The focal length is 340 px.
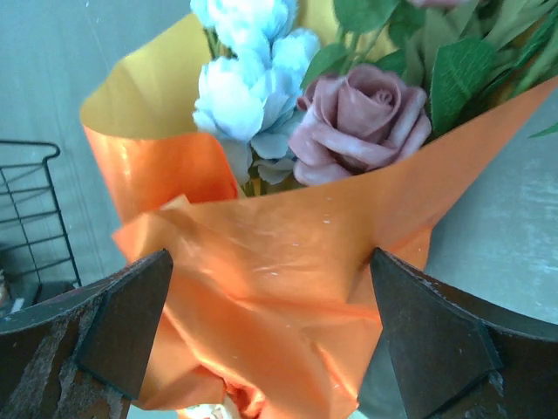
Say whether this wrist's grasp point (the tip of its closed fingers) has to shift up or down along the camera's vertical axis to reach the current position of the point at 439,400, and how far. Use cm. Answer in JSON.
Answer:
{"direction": "down", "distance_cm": 3.0}

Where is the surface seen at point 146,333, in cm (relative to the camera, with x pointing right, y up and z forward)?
(-4.8, -4.3, 12.1)

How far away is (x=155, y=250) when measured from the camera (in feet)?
0.45

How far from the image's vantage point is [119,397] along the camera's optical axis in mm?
101

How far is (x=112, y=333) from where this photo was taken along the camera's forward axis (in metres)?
0.10

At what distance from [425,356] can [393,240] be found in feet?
0.17

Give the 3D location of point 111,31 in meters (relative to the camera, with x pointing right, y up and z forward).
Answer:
(-0.156, 0.168, 0.314)

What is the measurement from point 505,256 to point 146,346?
185 millimetres

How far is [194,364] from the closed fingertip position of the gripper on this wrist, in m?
0.09

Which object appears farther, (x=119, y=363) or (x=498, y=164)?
(x=498, y=164)

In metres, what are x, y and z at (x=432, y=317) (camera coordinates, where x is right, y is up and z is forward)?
(0.042, -0.029, 0.094)

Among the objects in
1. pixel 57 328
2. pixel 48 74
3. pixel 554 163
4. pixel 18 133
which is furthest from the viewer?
pixel 18 133

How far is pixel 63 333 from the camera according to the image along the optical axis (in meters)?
0.07

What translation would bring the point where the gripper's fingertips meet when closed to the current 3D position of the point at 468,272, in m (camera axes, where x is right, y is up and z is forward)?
(0.114, -0.015, 0.048)

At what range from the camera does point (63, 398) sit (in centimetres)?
7.4

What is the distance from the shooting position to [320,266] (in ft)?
0.43

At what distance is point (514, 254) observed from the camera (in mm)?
184

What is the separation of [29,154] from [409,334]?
1.631 feet

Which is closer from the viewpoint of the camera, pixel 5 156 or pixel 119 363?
pixel 119 363

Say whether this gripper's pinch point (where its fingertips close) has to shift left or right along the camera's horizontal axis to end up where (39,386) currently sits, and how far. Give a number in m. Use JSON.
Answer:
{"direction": "left", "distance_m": 0.044}

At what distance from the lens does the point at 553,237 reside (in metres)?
0.17

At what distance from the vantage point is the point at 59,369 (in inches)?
2.86

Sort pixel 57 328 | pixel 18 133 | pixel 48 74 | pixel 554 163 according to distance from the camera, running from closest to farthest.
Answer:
pixel 57 328 → pixel 554 163 → pixel 48 74 → pixel 18 133

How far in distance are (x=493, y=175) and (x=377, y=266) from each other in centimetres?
9.5

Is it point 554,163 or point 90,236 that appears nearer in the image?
point 554,163

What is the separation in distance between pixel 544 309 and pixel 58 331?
8.69 inches

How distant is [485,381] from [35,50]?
49.7 cm
